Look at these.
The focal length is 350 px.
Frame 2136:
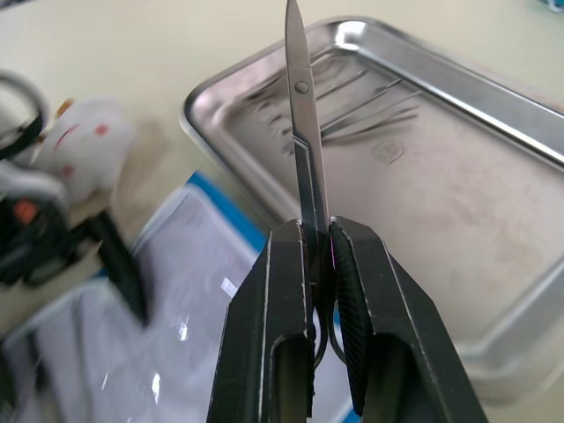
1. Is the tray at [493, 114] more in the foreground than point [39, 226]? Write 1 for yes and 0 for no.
0
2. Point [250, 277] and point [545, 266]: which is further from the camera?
point [545, 266]
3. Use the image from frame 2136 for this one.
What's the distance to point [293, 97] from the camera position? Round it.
11 centimetres
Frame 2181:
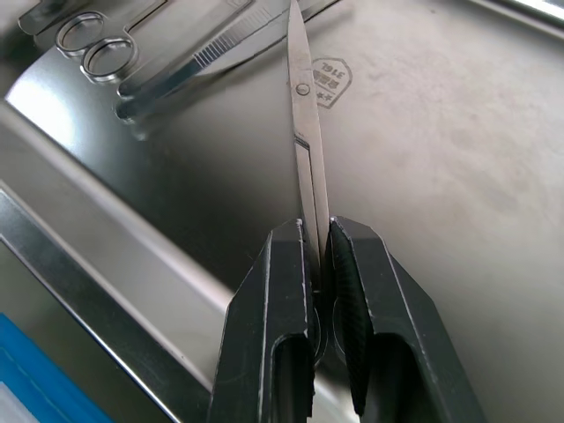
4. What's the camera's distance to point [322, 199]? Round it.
11 centimetres
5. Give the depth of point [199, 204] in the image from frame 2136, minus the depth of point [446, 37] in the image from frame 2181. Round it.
8 centimetres
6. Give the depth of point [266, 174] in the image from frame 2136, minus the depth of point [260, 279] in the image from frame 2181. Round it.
19 centimetres
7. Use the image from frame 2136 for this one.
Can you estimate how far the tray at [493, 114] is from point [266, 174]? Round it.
18 centimetres
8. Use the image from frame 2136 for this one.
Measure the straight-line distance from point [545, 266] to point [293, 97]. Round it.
19 centimetres
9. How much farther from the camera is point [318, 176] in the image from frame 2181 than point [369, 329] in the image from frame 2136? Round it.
5 centimetres
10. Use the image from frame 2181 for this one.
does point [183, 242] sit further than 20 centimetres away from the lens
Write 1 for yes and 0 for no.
0
